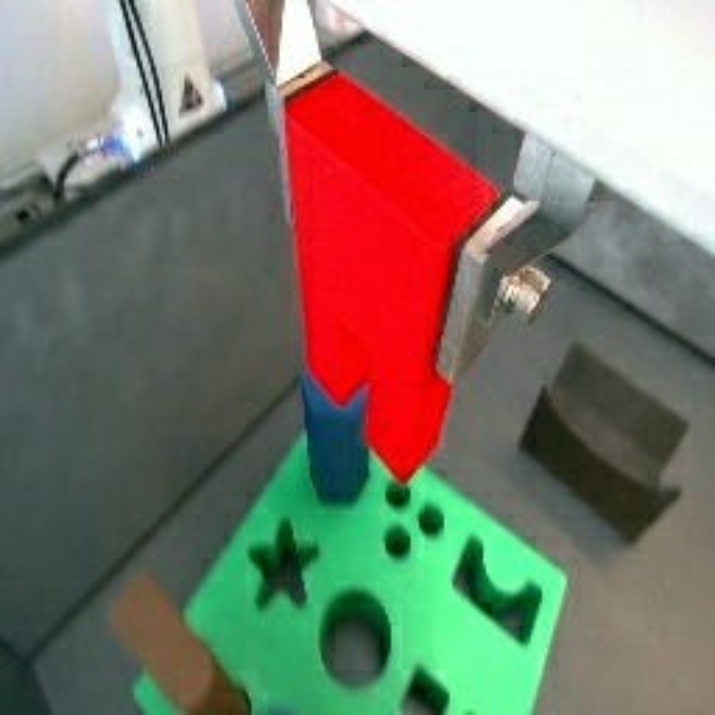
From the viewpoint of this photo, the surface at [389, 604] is 0.325 metres away.
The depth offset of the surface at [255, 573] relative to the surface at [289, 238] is -0.140 metres.
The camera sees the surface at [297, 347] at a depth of 0.481 metres.
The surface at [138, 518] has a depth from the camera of 0.394 metres.
